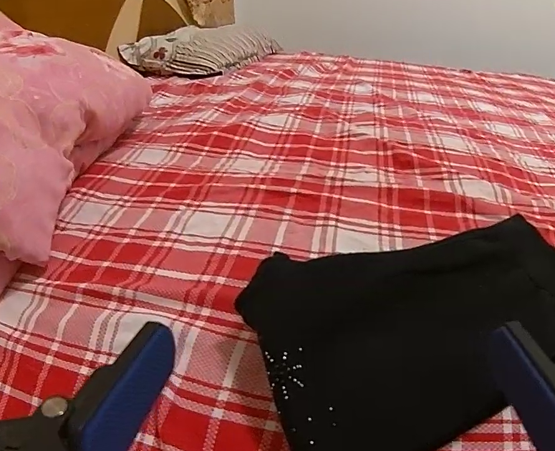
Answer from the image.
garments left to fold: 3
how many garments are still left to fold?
3 garments
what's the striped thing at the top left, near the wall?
a pillow
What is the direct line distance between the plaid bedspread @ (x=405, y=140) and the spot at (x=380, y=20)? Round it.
175 cm
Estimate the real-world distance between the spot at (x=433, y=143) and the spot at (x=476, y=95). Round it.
51 cm
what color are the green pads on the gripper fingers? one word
Blue
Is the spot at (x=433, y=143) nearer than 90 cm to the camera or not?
yes
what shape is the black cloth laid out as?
It's roughly rectangular.
